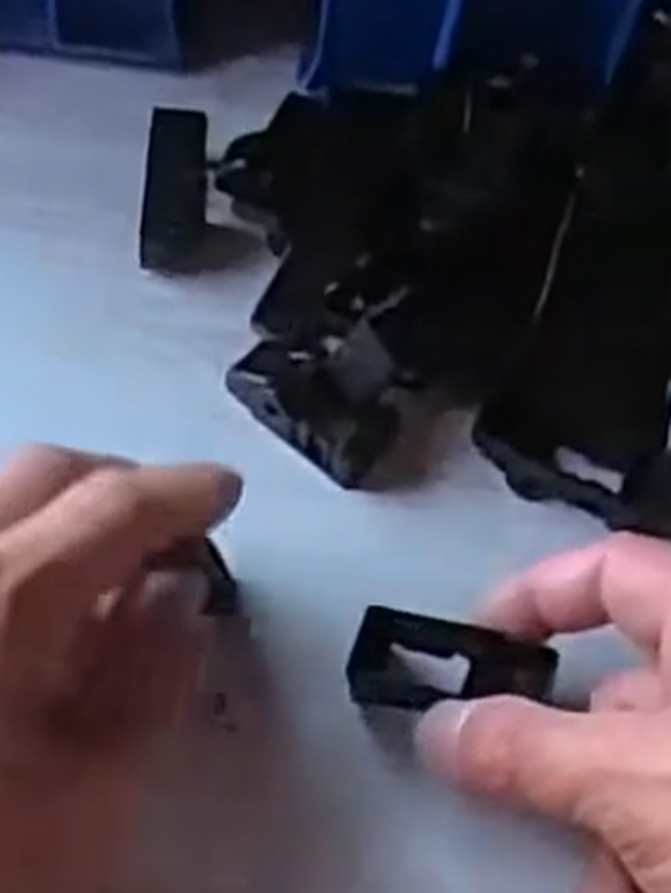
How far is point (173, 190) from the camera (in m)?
0.440
